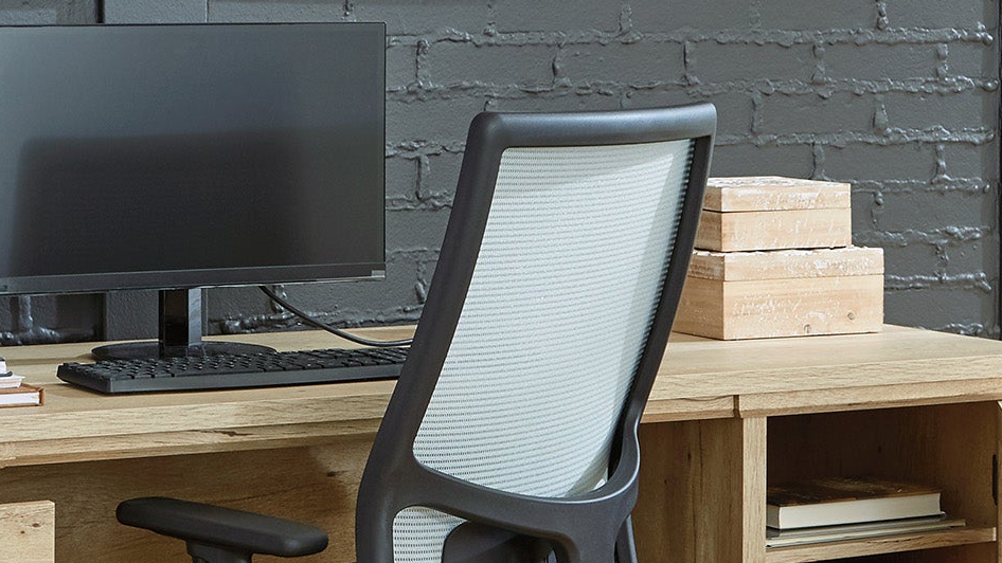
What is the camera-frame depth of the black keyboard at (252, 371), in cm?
287.9
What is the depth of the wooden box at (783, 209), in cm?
333.0
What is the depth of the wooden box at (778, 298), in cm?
331.2
